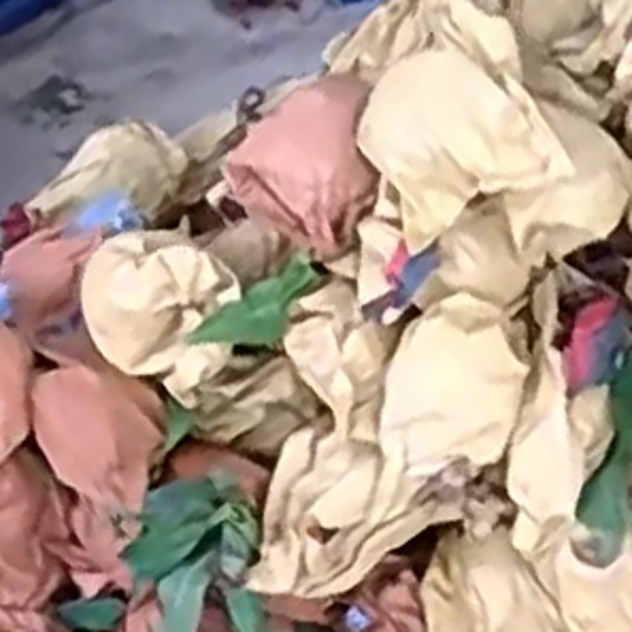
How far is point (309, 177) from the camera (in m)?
0.640
